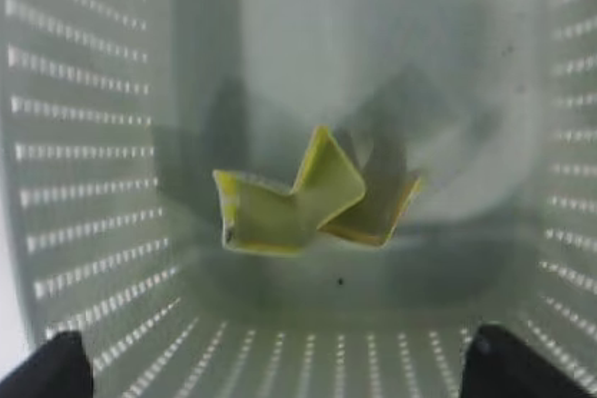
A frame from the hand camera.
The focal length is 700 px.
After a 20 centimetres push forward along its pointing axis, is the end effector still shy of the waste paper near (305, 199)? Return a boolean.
False

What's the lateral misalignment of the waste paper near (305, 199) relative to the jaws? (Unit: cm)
Right by 1.1 centimetres.

